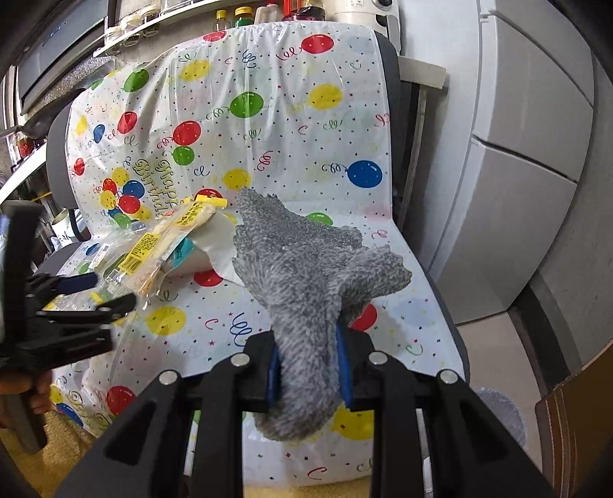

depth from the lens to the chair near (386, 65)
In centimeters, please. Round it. 26 centimeters
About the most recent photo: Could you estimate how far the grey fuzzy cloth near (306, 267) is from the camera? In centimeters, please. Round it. 11 centimeters
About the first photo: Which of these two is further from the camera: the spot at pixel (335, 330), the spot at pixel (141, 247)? The spot at pixel (141, 247)
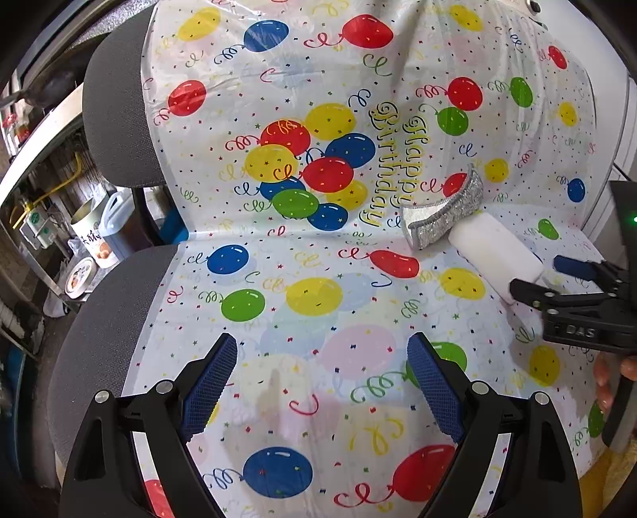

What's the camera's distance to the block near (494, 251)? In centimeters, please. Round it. 19 centimeters
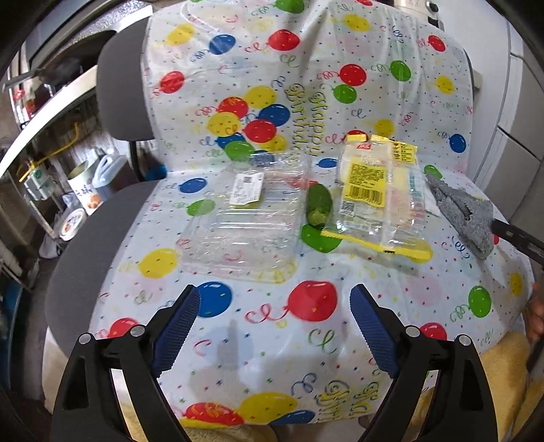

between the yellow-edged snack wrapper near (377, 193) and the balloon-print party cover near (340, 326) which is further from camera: The yellow-edged snack wrapper
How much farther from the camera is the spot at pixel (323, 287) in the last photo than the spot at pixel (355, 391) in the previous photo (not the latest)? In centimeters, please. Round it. 3 centimeters
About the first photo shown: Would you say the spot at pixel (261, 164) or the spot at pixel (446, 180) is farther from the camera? The spot at pixel (446, 180)
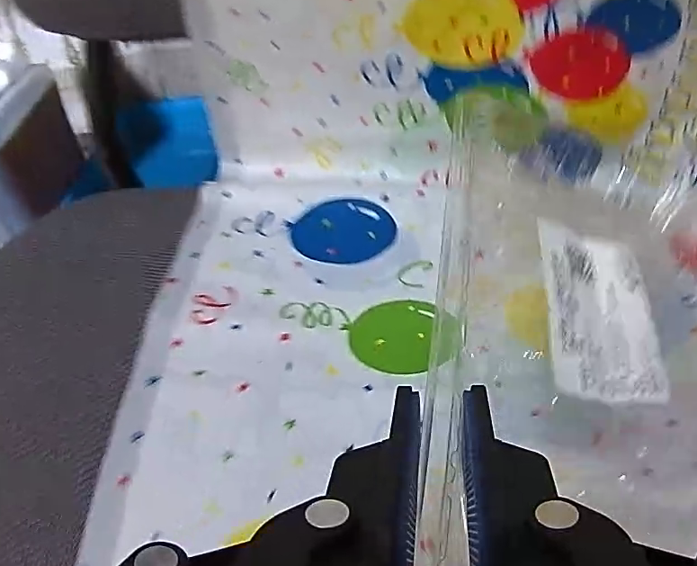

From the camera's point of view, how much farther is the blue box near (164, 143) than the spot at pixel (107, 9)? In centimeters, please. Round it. 62 centimeters
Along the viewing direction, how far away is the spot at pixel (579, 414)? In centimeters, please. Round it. 17 centimeters
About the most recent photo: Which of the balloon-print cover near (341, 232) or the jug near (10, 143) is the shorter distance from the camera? The balloon-print cover
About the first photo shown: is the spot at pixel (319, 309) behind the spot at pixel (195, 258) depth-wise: No
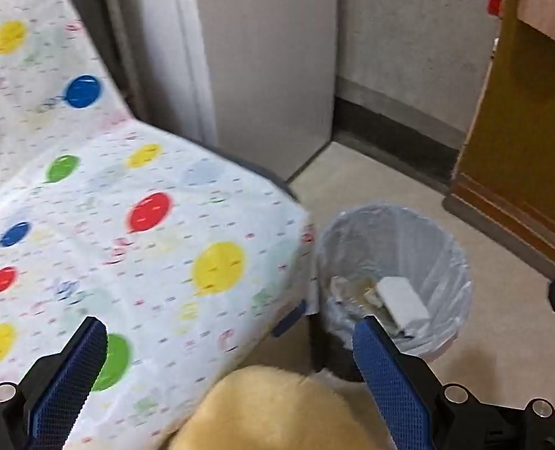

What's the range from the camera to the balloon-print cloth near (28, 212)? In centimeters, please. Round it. 34 centimeters
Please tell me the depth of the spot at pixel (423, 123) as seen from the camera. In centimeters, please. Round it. 97 centimeters
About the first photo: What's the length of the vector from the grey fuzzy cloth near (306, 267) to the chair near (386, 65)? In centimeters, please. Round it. 36 centimeters
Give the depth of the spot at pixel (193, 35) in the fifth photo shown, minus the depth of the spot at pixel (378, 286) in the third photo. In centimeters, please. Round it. 33 centimeters
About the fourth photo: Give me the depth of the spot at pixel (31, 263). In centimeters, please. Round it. 26 centimeters
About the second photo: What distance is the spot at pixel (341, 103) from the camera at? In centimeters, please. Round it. 19 centimeters
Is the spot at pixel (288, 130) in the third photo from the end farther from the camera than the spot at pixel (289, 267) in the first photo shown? Yes
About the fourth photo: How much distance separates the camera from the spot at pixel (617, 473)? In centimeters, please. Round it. 15 centimeters
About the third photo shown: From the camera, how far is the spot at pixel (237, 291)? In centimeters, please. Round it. 18 centimeters
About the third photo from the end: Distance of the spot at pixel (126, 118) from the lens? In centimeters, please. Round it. 28 centimeters
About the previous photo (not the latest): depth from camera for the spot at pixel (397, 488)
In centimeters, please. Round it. 9 centimeters
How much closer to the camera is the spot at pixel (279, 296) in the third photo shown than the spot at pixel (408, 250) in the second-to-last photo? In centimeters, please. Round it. 7 centimeters
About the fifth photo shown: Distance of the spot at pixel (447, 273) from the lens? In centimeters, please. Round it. 55 centimeters
